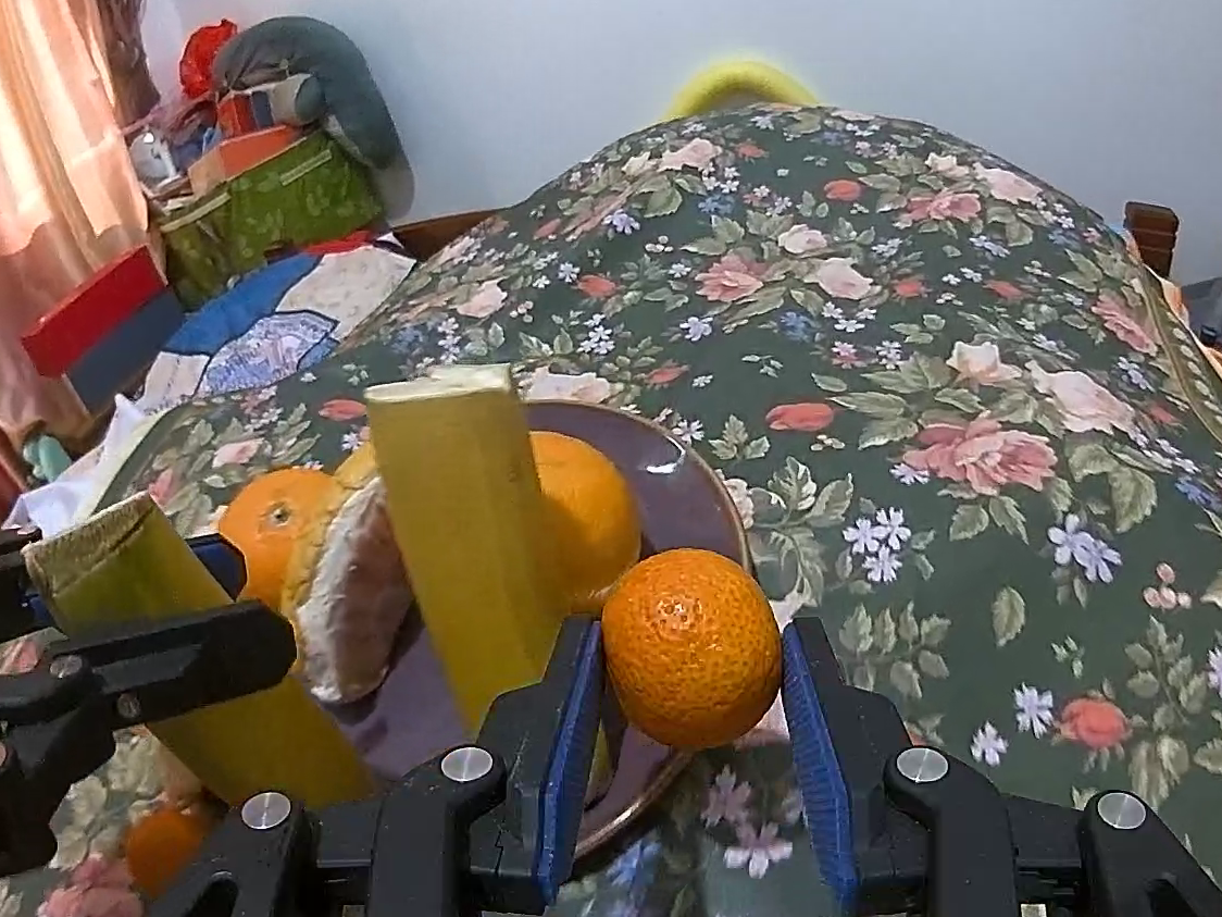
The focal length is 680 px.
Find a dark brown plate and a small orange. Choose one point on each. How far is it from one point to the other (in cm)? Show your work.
Dark brown plate: at (696, 462), depth ≈ 22.3 cm
Small orange: at (690, 658), depth ≈ 10.6 cm
Offset across the image ≈ 3.4 cm
Depth offset = 22.3 − 10.6 = 11.7 cm
Straight-line distance = √(offset across the image² + depth offset²) = √(3.4² + 11.7²) = 12.2 cm
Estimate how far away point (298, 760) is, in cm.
13.1
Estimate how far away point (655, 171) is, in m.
0.504
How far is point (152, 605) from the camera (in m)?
0.098
